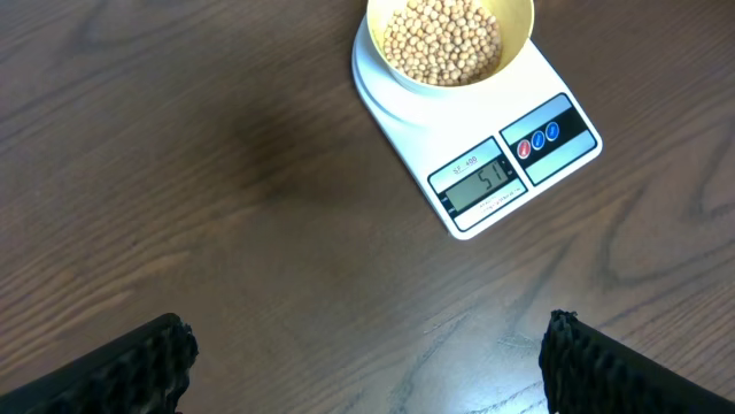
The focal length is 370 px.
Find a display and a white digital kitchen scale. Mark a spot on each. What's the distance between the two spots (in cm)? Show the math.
Display: pixel (488, 177), depth ≈ 31.1 cm
White digital kitchen scale: pixel (488, 145), depth ≈ 31.2 cm
Difference across the image ≈ 2.7 cm
Depth difference = 31.2 - 31.1 = 0.1 cm
Total distance = √(difference across the image² + depth difference²) = √(2.7² + 0.1²) = 2.7 cm
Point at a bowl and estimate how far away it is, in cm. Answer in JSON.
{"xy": [511, 39], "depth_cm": 28.8}
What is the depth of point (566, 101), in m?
0.317
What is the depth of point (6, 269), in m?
0.335
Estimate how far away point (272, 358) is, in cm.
31.1
